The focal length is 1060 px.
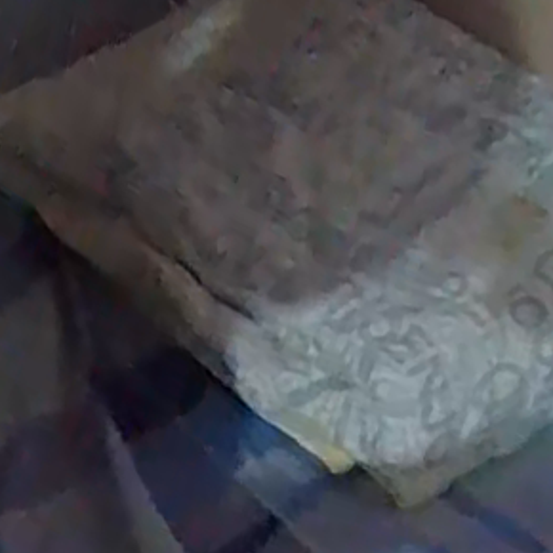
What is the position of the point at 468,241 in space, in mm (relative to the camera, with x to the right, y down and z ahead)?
(130, -24, 717)

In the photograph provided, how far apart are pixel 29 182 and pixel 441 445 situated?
16.31 inches

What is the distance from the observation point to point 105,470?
2.209 ft

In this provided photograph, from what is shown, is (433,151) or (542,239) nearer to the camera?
(542,239)

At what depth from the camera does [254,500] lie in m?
0.67

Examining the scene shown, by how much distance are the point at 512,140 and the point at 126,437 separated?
14.01 inches

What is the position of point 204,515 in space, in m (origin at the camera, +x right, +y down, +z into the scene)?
(-0.045, 0.149, 0.655)

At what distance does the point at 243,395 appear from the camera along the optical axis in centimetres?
70.3

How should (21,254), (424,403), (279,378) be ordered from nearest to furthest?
(424,403) < (279,378) < (21,254)

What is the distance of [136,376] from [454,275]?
22.6cm

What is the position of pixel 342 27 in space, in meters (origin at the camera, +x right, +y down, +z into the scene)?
(0.051, -0.188, 0.822)

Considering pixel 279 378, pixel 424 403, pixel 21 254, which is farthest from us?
pixel 21 254

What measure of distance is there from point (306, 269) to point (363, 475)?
15.0 cm

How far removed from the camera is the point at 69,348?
746mm

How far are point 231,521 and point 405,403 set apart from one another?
0.437ft

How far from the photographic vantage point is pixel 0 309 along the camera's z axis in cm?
76.3

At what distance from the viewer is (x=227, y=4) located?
912 mm

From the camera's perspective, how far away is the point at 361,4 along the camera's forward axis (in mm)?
817

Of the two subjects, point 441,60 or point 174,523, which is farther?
point 441,60

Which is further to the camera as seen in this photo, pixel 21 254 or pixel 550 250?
pixel 21 254

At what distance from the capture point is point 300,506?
26.48 inches

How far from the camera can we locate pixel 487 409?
0.66 metres

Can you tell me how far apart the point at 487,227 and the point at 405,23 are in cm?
22.5
